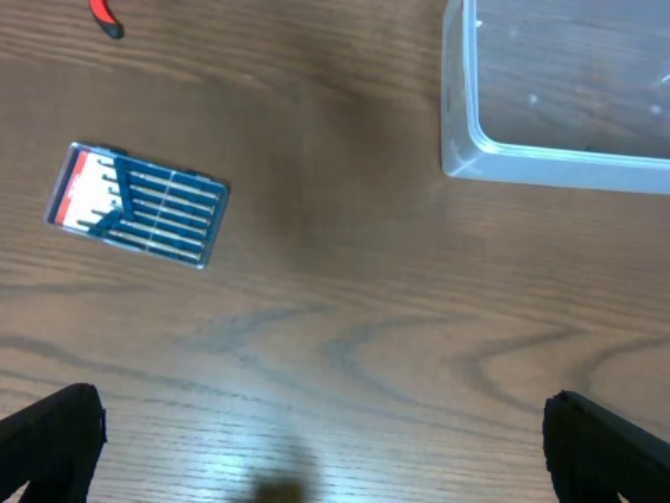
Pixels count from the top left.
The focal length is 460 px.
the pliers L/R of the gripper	left
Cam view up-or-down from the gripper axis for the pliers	up
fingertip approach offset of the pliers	355 millimeters
